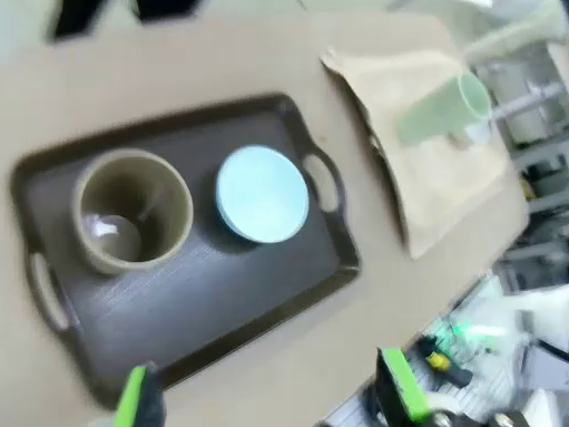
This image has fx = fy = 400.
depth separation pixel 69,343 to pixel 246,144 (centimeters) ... 17.9
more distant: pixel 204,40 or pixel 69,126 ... pixel 204,40
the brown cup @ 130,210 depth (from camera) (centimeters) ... 40.9
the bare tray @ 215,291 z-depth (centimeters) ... 46.5
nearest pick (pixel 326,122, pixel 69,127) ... pixel 69,127
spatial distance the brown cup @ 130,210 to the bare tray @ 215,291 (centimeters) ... 13.7
